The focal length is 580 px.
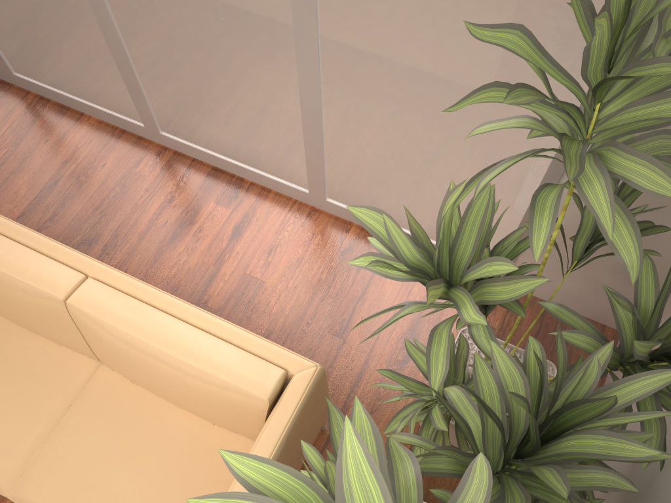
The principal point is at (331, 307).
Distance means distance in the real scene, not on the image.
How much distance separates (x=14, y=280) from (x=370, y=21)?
4.93ft

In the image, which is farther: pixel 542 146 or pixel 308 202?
pixel 308 202

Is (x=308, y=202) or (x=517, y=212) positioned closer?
(x=517, y=212)

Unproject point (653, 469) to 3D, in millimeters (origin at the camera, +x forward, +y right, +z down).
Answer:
(1798, 1002, 503)

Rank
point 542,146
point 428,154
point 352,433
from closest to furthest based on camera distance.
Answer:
1. point 352,433
2. point 542,146
3. point 428,154

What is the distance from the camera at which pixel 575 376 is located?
1.30m

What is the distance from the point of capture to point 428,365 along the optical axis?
56.8 inches

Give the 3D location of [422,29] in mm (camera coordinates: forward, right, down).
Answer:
(1838, 292, -886)

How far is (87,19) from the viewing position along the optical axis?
2.61 meters

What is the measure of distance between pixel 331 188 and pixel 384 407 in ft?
3.60

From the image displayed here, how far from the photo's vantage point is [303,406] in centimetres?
187

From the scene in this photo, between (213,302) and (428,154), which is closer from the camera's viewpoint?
(428,154)

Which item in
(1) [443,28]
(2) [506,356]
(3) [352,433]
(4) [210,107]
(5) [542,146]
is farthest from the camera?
(4) [210,107]

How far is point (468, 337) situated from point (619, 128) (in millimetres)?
1307

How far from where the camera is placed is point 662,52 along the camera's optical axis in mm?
1083

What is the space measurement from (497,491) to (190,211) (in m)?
2.28

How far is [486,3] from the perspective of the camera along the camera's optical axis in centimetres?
167

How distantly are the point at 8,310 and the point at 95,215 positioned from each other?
1.01 metres

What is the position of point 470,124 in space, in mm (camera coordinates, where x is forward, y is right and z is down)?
(2087, 504, -660)

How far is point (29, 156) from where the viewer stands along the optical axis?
3.28m

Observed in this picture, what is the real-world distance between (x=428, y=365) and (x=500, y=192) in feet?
3.78

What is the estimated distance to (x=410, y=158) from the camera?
7.87 ft

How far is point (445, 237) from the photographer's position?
140 cm
